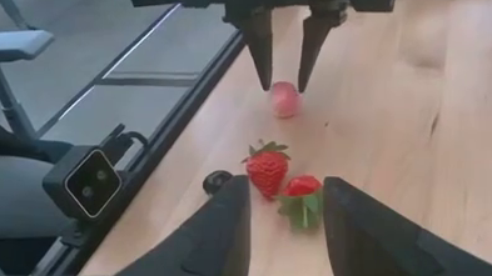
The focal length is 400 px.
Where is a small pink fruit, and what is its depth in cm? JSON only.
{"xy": [286, 100], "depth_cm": 37.9}
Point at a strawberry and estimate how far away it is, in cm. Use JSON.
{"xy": [267, 162], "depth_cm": 30.3}
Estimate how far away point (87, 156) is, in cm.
32.1
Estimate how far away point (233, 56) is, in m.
0.52
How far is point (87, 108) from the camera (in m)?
2.48
